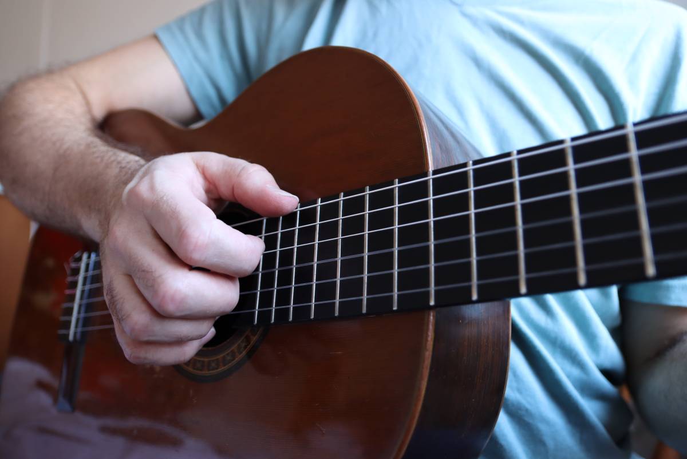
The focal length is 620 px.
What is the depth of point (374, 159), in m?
0.332
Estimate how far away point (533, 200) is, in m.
0.257
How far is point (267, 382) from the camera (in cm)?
34.4
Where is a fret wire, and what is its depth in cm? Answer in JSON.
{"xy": [641, 202], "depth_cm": 23.1}
